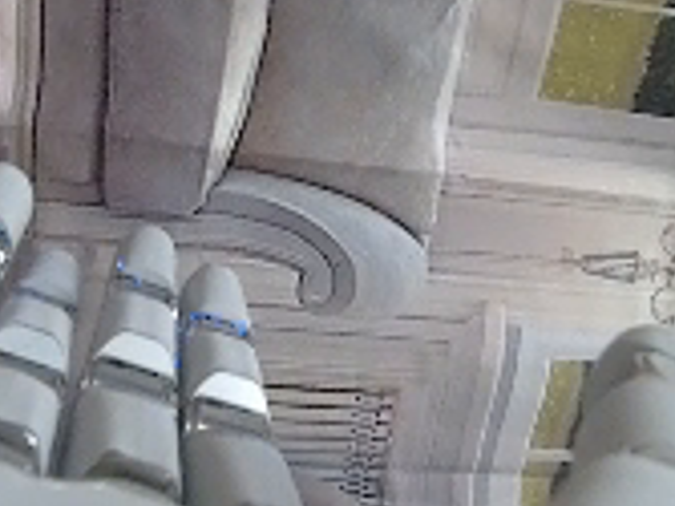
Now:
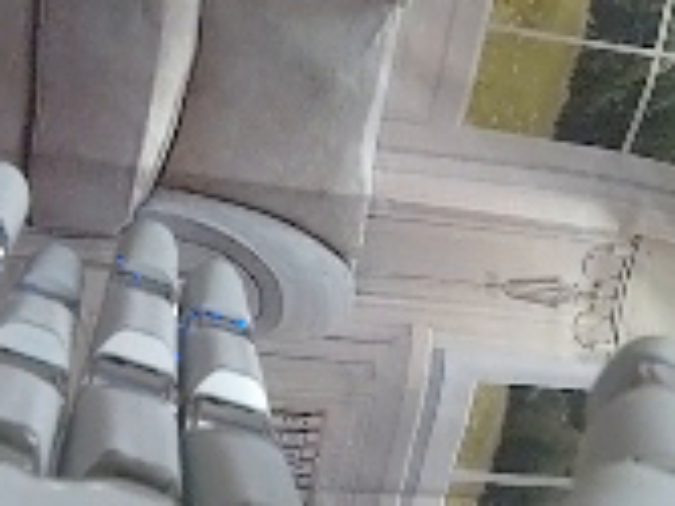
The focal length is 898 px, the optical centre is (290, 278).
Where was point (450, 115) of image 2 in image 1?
[526, 88]
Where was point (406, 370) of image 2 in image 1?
[480, 348]
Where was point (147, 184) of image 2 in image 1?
[219, 164]
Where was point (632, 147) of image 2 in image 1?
out of view
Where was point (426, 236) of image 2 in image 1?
[500, 213]
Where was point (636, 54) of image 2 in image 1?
out of view
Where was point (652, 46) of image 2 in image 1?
out of view
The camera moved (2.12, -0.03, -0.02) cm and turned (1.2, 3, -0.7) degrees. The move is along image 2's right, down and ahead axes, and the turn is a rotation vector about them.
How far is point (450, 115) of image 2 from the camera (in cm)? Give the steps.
Match in image 1: (526, 88)
Lens distortion: small, but non-square pixels can throw off triangulation
Depth: about 70.2 cm
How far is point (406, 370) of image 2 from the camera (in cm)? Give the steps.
Match in image 1: (480, 348)
Lens distortion: small, but non-square pixels can throw off triangulation
Depth: about 73.9 cm
